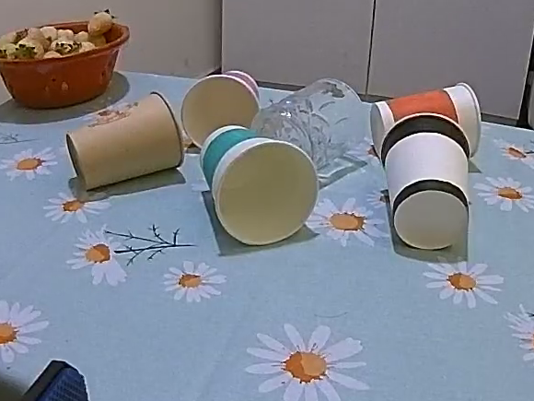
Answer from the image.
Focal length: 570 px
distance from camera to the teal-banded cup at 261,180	384mm
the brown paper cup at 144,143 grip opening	51mm
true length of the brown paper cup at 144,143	92mm
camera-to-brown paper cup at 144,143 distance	450mm
